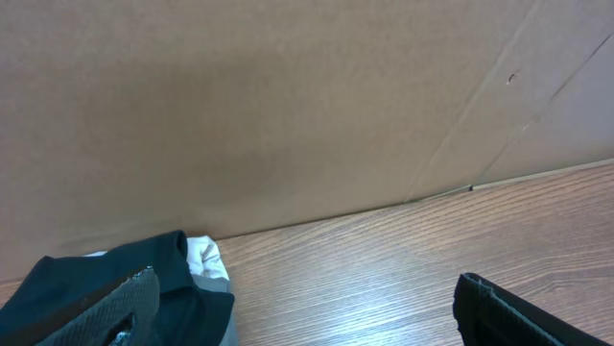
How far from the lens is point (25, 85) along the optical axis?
0.645ft

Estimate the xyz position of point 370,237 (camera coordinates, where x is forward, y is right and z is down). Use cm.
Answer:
(48.5, 9.7, 10.0)

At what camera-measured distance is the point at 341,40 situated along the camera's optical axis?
22.6 cm

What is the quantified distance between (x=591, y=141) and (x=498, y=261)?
0.261m

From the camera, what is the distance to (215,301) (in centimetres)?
32.2

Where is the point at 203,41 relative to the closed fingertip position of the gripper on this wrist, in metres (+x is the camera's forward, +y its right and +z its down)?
(0.106, -0.067, -0.119)

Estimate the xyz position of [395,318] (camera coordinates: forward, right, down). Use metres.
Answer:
(0.423, 0.119, 0.198)

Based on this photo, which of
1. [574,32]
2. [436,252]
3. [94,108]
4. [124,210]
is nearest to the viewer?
[94,108]

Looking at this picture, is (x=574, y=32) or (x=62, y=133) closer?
(x=62, y=133)

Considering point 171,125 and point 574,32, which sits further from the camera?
point 574,32

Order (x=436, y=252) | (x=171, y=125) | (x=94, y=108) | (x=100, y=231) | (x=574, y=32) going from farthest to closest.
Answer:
(x=436, y=252) > (x=100, y=231) > (x=574, y=32) > (x=171, y=125) > (x=94, y=108)

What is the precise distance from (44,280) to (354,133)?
0.346m

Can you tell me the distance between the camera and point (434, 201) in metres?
0.522

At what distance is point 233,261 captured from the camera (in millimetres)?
460

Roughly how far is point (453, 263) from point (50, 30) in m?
0.513

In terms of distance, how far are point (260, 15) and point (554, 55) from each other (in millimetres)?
292

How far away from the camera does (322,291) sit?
0.440 metres

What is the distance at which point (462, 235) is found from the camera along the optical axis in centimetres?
49.0

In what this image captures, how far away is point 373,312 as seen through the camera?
0.426 metres

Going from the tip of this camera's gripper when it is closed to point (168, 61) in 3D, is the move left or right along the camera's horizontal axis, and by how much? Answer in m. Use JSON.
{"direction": "left", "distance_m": 0.092}

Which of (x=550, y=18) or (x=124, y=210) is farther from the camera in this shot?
(x=124, y=210)

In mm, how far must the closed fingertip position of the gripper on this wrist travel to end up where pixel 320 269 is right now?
377

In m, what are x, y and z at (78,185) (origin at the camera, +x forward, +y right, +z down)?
(0.292, -0.218, 0.012)

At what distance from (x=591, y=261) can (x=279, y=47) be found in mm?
563

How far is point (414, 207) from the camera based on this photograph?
516 mm

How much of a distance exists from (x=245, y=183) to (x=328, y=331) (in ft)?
0.748

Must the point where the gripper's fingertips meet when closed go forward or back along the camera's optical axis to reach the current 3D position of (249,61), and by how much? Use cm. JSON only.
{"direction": "forward", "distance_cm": 12.7}
